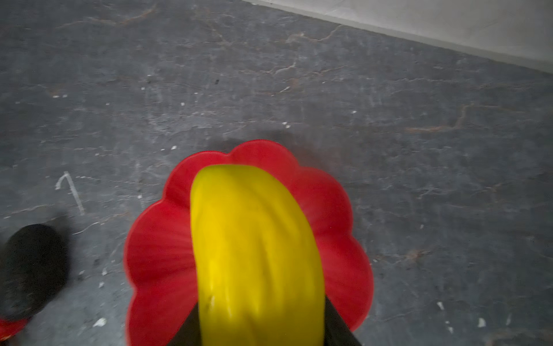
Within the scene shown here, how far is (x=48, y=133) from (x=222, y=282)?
39.5cm

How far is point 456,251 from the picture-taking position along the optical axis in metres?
0.250

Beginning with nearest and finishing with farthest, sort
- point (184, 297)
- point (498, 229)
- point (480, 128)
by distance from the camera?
1. point (184, 297)
2. point (498, 229)
3. point (480, 128)

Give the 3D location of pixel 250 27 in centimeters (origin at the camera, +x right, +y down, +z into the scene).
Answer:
(-3.3, -23.9, 34.4)

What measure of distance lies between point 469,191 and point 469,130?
91 mm

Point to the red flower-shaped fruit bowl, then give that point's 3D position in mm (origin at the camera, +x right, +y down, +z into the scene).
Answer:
(155, 254), at (-124, 86, 214)

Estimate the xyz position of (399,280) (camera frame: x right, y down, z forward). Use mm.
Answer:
(162, 127, 240)

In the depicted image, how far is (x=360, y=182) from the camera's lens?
273 mm

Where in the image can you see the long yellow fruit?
[254,254]

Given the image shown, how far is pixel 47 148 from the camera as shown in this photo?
282 mm

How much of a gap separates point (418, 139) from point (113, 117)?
46.3cm

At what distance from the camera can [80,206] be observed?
0.858 feet

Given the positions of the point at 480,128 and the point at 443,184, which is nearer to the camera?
the point at 443,184

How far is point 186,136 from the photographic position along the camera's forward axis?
0.288m

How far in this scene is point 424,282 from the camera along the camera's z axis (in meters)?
0.240

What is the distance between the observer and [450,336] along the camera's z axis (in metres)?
0.226

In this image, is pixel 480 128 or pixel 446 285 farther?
pixel 480 128

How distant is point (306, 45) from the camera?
0.335 metres

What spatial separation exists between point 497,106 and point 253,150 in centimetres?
39.5
